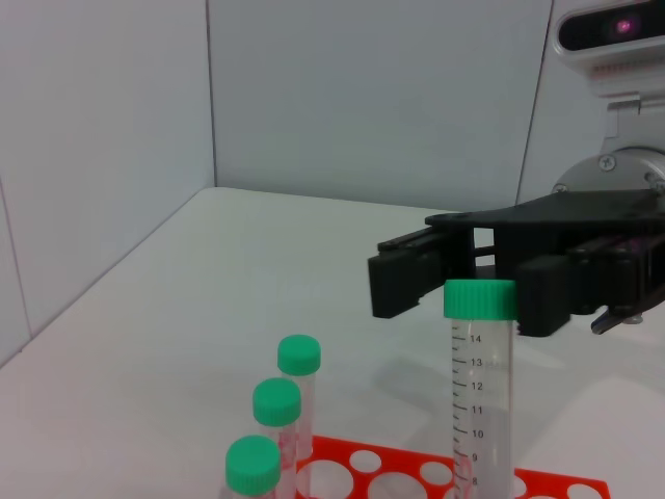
What distance separates the green cap at pixel (298, 350) from the camera? Roughly is fine. Don't use digits.
twelve inches
Confirm or deny: the green cap at pixel (298, 350) is wider than 0.38 inches. Return a boolean.
true
